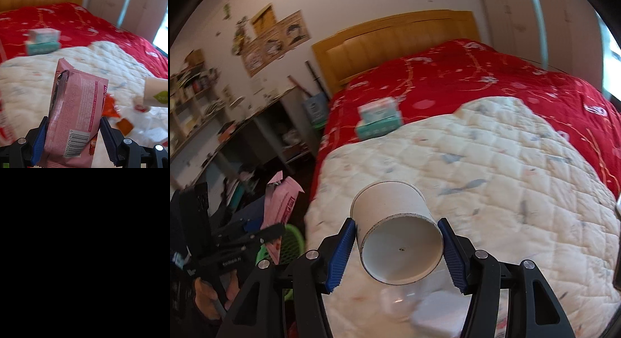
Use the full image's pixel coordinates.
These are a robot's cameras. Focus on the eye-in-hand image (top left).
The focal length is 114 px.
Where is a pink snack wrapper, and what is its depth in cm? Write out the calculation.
Location: (74, 118)
Opposite edges: (48, 112), (99, 123)
Size in the image = sqrt((99 - 48)^2 + (123 - 112)^2) = 52 px
True size: about 5.2 cm
Depth = focal length * true size / size in the image = 114 * 5.2 / 52 = 11.4 cm
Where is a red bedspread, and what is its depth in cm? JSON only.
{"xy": [56, 26], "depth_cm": 87.6}
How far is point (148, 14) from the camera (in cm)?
123.1
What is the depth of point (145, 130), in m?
0.276
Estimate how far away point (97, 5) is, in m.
1.748
